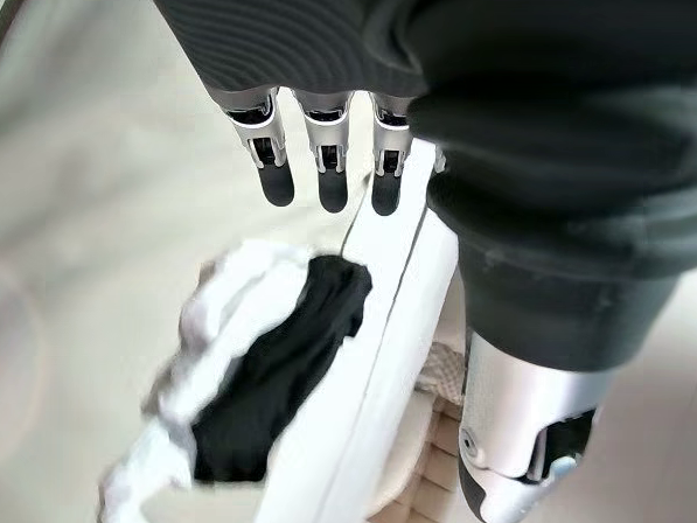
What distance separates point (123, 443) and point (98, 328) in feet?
0.44

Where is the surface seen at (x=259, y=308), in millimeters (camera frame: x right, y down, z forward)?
(-112, 61, 467)

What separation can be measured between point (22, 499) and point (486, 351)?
489 mm

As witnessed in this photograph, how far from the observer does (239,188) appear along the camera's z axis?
18.27 inches

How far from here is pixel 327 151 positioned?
0.16m

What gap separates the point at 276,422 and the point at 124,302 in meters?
0.25

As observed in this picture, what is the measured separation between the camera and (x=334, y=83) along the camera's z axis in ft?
0.28

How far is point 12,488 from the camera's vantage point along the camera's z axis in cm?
34.4

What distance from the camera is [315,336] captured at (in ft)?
1.69

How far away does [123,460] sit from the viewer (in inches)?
15.78

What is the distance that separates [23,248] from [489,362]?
42.7cm

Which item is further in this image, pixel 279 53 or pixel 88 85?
pixel 88 85

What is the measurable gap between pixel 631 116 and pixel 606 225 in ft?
0.05

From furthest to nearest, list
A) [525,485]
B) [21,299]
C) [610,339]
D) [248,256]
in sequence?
[248,256]
[21,299]
[525,485]
[610,339]

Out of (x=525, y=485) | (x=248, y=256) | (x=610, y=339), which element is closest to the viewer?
(x=610, y=339)

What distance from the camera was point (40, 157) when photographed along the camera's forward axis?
349 mm

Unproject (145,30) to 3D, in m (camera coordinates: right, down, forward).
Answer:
(-0.194, -0.221, 0.372)

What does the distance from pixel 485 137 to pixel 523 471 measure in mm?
88

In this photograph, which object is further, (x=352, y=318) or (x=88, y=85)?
(x=352, y=318)

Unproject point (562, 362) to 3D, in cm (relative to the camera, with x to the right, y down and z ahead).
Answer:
(4.2, 2.0, 7.1)

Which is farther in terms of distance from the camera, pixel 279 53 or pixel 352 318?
pixel 352 318

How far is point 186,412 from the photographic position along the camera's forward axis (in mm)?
434

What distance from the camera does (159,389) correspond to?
41.9 cm
